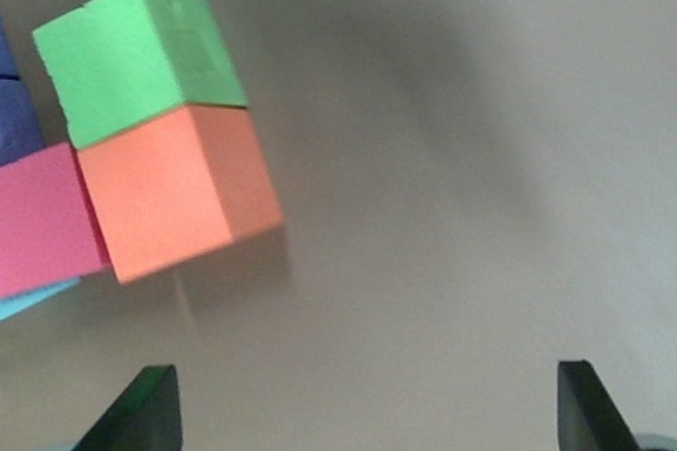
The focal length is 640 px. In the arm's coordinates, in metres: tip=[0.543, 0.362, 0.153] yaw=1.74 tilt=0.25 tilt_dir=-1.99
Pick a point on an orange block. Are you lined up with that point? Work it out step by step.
Orange block: pixel (181, 189)
Spot straight below the gripper: (452, 266)
Error right in the picture ≈ -0.110 m
Error up in the picture ≈ 0.041 m
Picture right, in the arm's axes = (cos(yaw), sin(yaw)) = (cos(1.74), sin(1.74)) = (-0.168, 0.986)
Picture up, in the arm's axes = (-sin(yaw), cos(yaw)) = (-0.986, -0.168)
Move = error right * picture right + error up * picture up = -0.110 * (-0.168, 0.986) + 0.041 * (-0.986, -0.168) = (-0.022, -0.115) m
Target = tip + move = (0.543, 0.362) + (-0.022, -0.115) = (0.521, 0.247) m
Distance to move = sqrt((-0.022)^2 + (-0.115)^2) = 0.117 m
Lined up (within 0.02 m)? 0.117 >= 0.02, so no
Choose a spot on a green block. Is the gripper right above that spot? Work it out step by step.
Green block: pixel (136, 53)
Spot straight below the gripper: (452, 266)
Error right in the picture ≈ -0.131 m
Error up in the picture ≈ 0.101 m
Picture right, in the arm's axes = (cos(yaw), sin(yaw)) = (cos(1.74), sin(1.74)) = (-0.168, 0.986)
Picture up, in the arm's axes = (-sin(yaw), cos(yaw)) = (-0.986, -0.168)
Move = error right * picture right + error up * picture up = -0.131 * (-0.168, 0.986) + 0.101 * (-0.986, -0.168) = (-0.078, -0.146) m
Target = tip + move = (0.543, 0.362) + (-0.078, -0.146) = (0.465, 0.216) m
Distance to move = sqrt((-0.078)^2 + (-0.146)^2) = 0.166 m
Lined up (within 0.02 m)? 0.166 >= 0.02, so no
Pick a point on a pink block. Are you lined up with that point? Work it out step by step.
Pink block: pixel (34, 214)
Spot straight below the gripper: (452, 266)
Error right in the picture ≈ -0.185 m
Error up in the picture ≈ 0.030 m
Picture right, in the arm's axes = (cos(yaw), sin(yaw)) = (cos(1.74), sin(1.74)) = (-0.168, 0.986)
Picture up, in the arm's axes = (-sin(yaw), cos(yaw)) = (-0.986, -0.168)
Move = error right * picture right + error up * picture up = -0.185 * (-0.168, 0.986) + 0.030 * (-0.986, -0.168) = (0.002, -0.187) m
Target = tip + move = (0.543, 0.362) + (0.002, -0.187) = (0.545, 0.175) m
Distance to move = sqrt(0.002^2 + (-0.187)^2) = 0.187 m
Lined up (within 0.02 m)? 0.187 >= 0.02, so no
